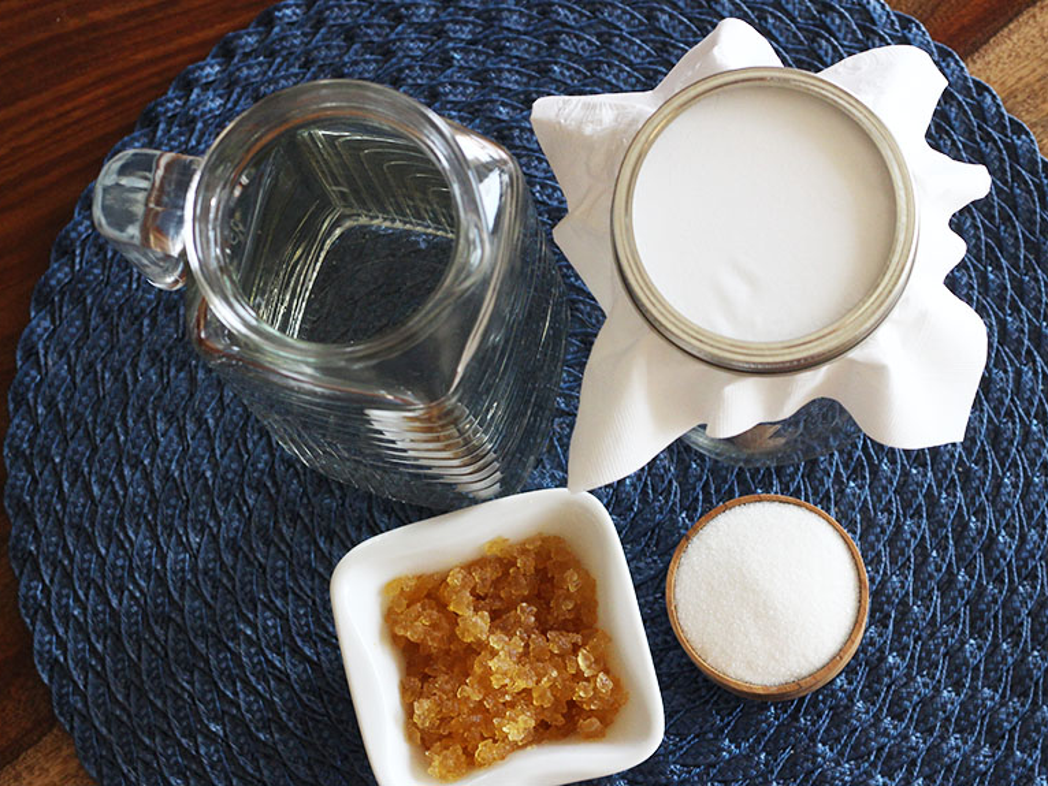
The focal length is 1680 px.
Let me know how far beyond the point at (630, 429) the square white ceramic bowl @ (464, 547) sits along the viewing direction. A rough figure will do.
7 centimetres
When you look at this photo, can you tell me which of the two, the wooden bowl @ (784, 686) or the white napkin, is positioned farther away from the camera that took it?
the wooden bowl
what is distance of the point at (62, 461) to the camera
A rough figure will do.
59 centimetres
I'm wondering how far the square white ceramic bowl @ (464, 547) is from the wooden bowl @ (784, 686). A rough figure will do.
11 centimetres
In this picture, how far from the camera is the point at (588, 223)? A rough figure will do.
49 centimetres
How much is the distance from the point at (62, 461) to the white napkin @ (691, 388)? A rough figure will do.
25 centimetres
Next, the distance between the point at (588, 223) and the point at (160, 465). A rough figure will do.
20 centimetres
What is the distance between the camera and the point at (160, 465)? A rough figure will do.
59 centimetres
